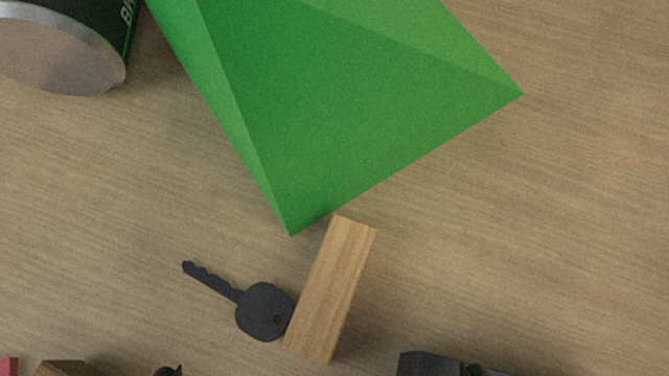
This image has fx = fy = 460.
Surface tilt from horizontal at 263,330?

Approximately 0 deg.

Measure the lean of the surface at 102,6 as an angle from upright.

Approximately 25 deg.

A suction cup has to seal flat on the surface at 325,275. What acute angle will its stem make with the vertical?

Approximately 0 deg.

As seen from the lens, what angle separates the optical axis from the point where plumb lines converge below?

Approximately 20 deg.

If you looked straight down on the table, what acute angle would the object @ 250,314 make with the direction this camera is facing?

Approximately 59 deg.

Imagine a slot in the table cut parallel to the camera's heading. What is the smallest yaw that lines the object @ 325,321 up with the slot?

Approximately 22 deg.

